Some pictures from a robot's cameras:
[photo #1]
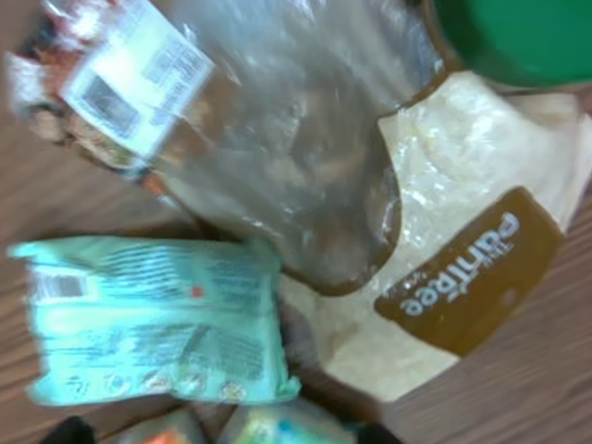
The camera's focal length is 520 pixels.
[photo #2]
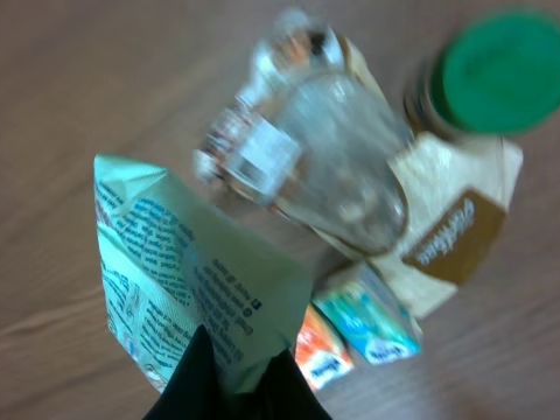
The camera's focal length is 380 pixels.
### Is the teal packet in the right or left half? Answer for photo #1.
left

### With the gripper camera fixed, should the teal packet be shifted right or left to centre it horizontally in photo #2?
left

